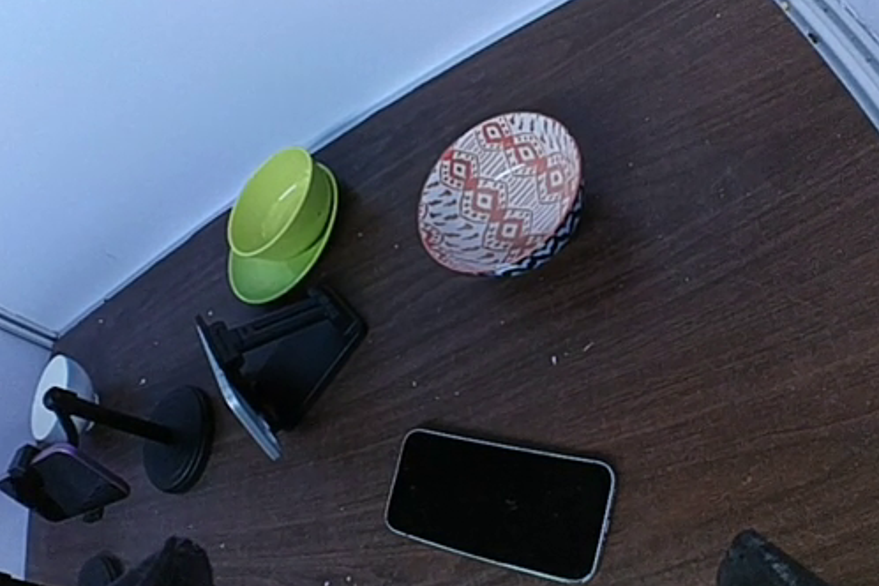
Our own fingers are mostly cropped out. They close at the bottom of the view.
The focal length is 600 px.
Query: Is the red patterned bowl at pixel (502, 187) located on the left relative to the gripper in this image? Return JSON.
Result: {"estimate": false}
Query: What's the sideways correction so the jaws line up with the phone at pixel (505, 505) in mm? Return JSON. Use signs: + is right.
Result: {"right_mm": 28}
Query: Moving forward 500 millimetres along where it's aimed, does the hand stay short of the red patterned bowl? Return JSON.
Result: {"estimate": false}
